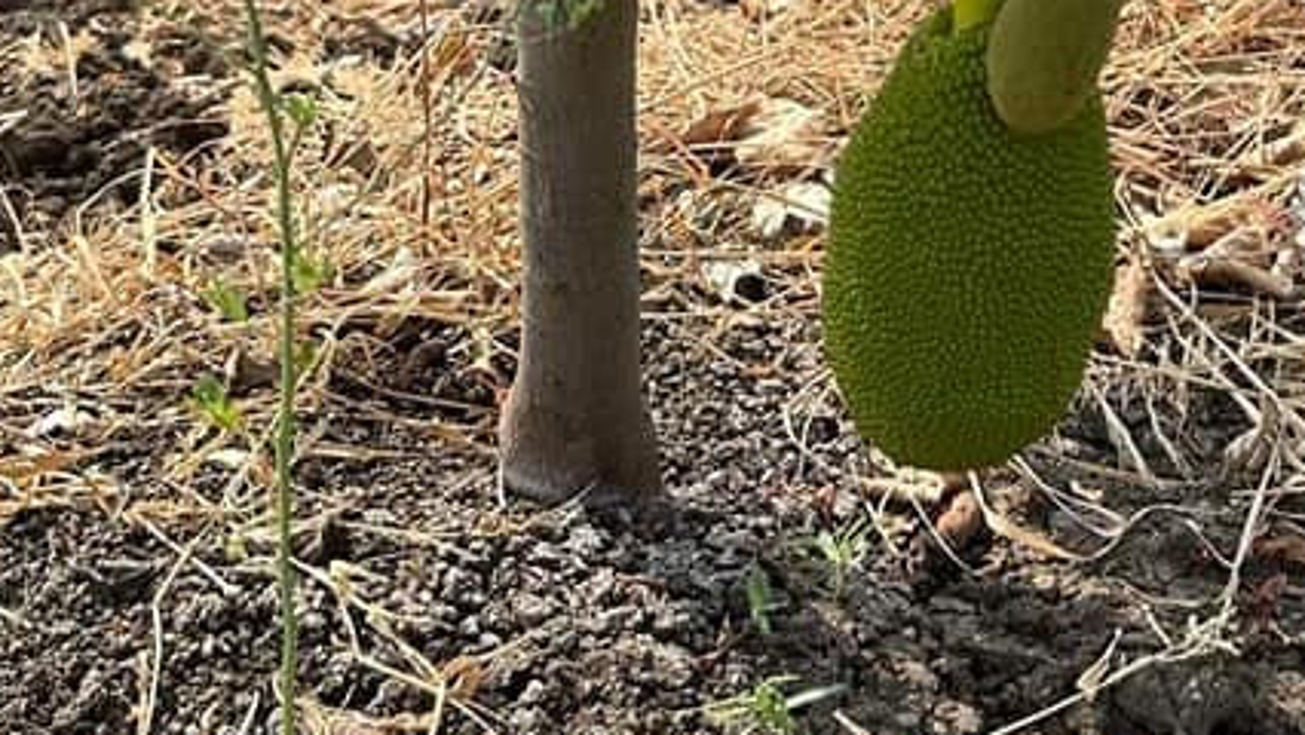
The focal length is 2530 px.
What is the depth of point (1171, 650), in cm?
131.8
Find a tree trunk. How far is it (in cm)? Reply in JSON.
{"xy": [565, 53], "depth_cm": 125.7}
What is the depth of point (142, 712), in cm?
124.5
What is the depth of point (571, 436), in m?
1.364
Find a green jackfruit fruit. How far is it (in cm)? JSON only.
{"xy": [966, 261], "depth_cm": 95.1}
